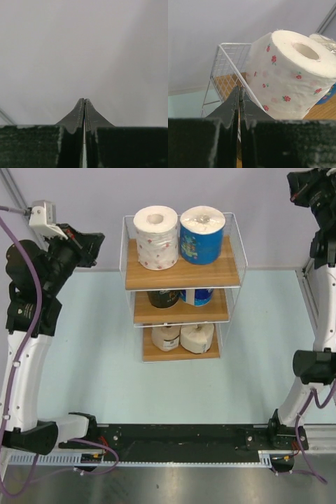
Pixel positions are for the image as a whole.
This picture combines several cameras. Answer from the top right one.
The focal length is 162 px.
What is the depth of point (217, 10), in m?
0.56
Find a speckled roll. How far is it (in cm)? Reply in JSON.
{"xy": [289, 77], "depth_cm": 20.1}
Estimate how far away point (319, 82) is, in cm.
19.5
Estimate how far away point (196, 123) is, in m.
0.03
